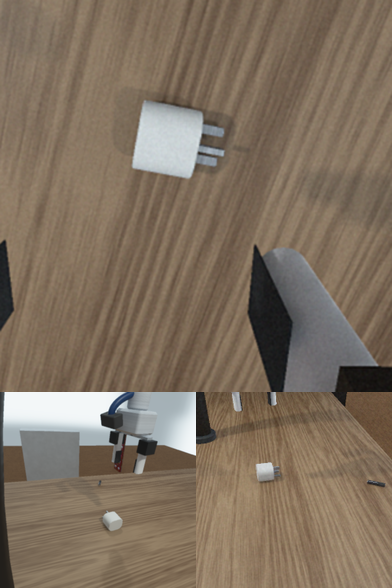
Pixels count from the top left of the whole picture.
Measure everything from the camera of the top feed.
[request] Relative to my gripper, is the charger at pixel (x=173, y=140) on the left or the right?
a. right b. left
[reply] a. right
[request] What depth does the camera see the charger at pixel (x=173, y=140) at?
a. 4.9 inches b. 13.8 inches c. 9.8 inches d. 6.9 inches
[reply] c. 9.8 inches
